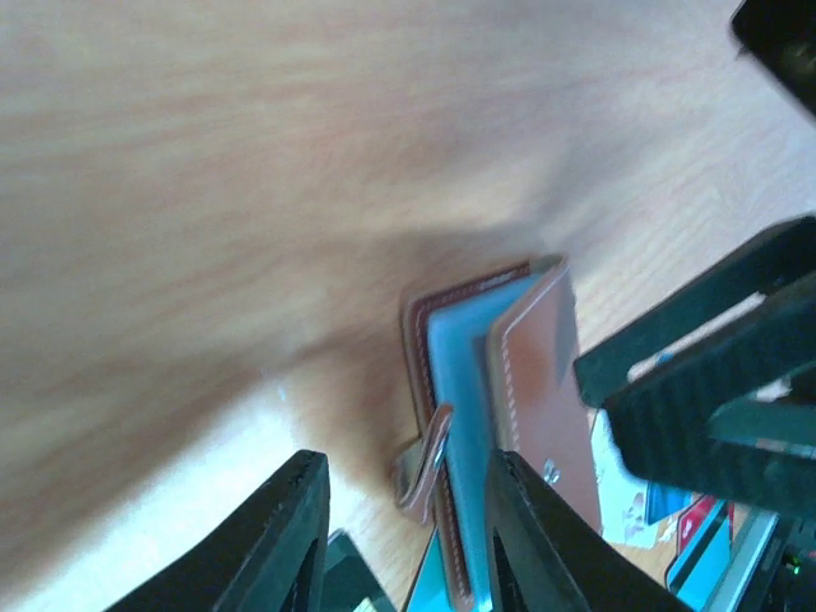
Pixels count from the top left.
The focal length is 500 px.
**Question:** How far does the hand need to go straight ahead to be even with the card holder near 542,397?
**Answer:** The card holder near 542,397: 5.6 centimetres.

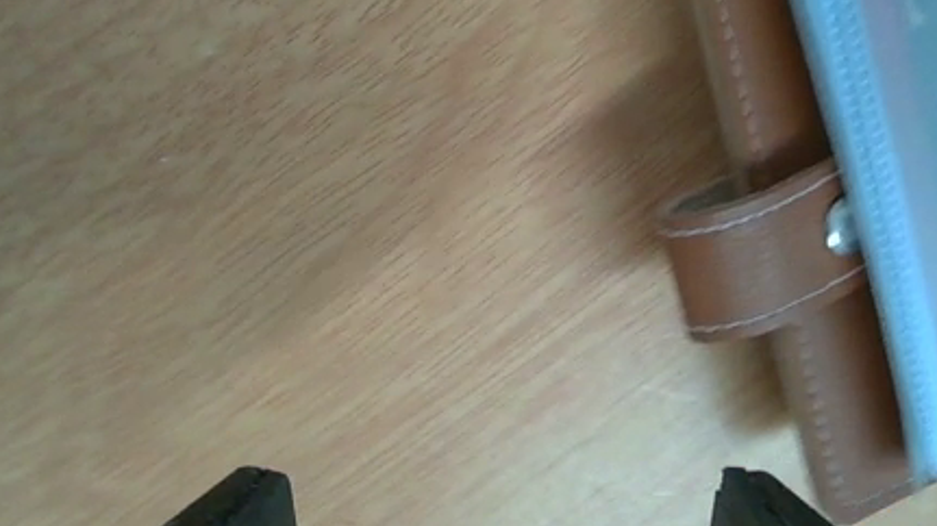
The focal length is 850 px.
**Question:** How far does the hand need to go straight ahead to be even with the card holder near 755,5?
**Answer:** The card holder near 755,5: 5.7 centimetres.

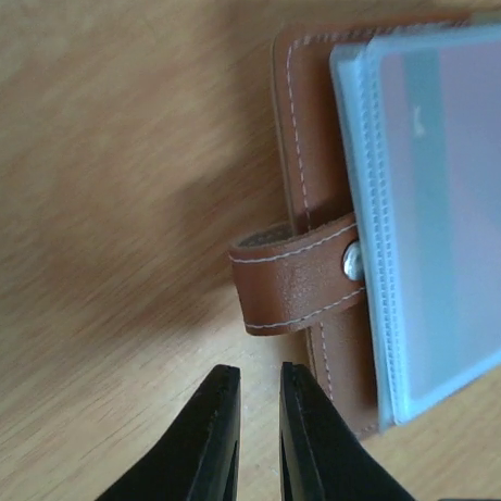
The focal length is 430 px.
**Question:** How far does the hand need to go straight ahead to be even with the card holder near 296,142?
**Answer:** The card holder near 296,142: 1.8 centimetres.

